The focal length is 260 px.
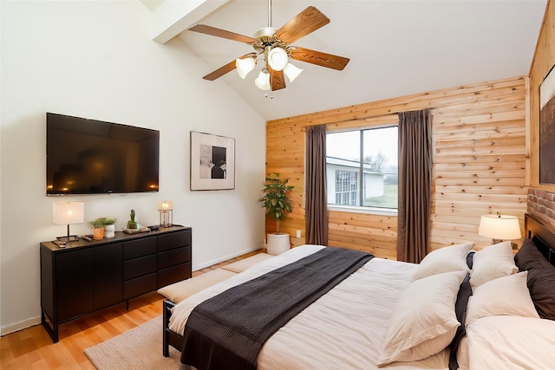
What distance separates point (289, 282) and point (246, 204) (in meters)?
3.06

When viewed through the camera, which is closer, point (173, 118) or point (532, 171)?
point (532, 171)

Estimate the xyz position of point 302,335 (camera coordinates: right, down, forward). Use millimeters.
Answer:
(132, 808, 1409)

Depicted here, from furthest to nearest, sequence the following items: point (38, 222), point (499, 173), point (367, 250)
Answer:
1. point (367, 250)
2. point (499, 173)
3. point (38, 222)

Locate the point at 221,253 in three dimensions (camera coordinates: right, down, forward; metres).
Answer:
(-0.96, 1.17, 4.51)

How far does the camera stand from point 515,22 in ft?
8.17

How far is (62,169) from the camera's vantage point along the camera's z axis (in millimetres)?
2611

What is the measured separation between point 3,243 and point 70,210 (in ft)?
2.09

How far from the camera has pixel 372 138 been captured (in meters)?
4.40

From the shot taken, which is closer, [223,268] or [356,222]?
[223,268]

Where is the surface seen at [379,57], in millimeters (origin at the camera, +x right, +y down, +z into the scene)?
(1269, -1588, 3279)

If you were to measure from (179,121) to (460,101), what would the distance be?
3820 mm

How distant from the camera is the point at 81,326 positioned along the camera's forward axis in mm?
2580

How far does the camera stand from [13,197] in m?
2.45

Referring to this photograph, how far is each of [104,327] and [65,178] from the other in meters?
1.51

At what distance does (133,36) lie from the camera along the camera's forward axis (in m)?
3.29

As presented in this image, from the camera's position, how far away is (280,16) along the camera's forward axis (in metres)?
3.07

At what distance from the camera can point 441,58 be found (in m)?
3.07

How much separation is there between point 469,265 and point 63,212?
3.66m

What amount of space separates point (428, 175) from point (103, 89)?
4222mm

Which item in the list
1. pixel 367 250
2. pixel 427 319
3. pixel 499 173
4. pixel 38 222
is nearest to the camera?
pixel 427 319

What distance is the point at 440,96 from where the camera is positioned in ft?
11.6

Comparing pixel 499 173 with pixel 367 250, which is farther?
pixel 367 250
